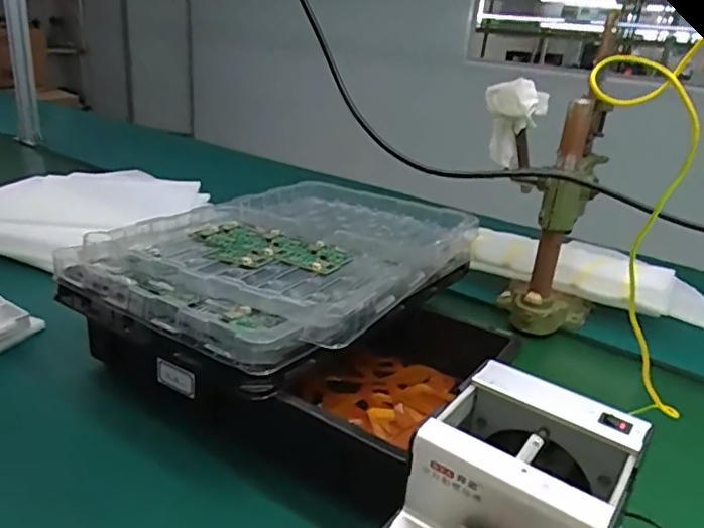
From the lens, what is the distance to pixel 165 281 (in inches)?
23.54

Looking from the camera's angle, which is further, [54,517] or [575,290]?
[575,290]

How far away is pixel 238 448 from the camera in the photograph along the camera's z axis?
0.586 meters

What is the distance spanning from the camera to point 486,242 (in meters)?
0.976

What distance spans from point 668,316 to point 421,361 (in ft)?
1.292

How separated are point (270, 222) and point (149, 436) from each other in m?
0.337

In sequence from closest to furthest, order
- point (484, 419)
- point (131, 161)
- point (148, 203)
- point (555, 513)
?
point (555, 513), point (484, 419), point (148, 203), point (131, 161)

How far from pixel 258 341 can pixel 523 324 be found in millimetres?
465

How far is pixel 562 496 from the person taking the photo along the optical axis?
13.13 inches

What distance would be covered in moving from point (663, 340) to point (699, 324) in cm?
10.5

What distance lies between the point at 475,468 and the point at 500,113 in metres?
0.519

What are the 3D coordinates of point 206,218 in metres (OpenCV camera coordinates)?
(-0.198, -0.062, 0.779)

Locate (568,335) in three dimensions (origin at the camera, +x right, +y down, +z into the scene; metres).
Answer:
(0.322, 0.106, 0.855)

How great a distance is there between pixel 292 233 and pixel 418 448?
0.446 metres

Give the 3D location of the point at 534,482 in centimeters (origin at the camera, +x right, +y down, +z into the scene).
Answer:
(10.9, 13.1, 34.4)

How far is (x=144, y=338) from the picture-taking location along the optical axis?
0.577m

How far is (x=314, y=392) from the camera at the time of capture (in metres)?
0.650

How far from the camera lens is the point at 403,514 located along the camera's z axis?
393 millimetres

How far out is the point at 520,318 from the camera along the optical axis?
0.833 m

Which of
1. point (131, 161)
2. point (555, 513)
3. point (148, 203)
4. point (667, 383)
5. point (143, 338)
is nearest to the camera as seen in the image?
point (555, 513)

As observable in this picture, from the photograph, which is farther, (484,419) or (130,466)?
(130,466)

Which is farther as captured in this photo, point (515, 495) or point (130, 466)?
point (130, 466)

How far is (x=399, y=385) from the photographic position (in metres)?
0.683
